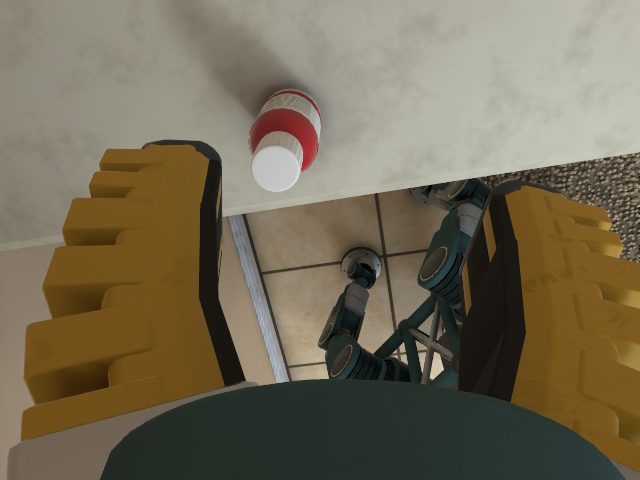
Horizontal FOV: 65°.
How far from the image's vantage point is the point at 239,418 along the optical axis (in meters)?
0.045

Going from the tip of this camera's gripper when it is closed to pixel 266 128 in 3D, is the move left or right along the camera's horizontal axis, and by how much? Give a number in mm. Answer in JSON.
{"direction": "left", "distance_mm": 30}

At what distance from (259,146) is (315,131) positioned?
0.035 metres

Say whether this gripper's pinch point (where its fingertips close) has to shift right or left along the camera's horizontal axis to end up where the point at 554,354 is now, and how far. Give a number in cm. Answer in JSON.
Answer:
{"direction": "right", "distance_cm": 2.8}

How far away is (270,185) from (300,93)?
0.244 ft

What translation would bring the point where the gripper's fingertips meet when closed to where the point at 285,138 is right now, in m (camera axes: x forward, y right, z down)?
(0.088, -0.021, -0.042)

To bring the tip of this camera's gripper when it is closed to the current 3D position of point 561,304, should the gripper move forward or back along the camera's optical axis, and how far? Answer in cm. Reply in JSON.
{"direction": "back", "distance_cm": 3.5}

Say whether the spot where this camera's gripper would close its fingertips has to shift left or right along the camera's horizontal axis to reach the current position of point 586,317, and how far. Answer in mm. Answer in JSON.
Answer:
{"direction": "right", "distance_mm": 36}

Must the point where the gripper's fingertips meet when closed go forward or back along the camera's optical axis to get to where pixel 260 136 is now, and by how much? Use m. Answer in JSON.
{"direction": "forward", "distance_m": 0.100}

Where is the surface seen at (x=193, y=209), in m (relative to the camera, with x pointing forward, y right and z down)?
(0.094, -0.024, -0.006)

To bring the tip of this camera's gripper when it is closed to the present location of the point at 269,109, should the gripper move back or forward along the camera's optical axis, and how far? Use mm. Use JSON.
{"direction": "forward", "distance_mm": 108}

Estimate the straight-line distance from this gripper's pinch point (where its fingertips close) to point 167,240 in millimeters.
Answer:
47

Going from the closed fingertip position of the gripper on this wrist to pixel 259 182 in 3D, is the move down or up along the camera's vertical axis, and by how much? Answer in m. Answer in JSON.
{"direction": "up", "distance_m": 0.023}

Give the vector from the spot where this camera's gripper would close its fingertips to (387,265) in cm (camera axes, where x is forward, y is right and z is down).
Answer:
(107.8, 15.5, 6.2)

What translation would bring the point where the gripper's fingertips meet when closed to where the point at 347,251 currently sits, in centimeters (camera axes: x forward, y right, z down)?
(105.6, 5.8, 2.8)

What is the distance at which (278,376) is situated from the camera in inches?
50.85

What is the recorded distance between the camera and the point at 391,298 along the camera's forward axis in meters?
1.241

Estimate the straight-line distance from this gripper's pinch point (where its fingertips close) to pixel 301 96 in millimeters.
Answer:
151

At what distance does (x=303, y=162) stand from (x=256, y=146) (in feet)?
0.072

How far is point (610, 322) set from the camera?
0.080 m
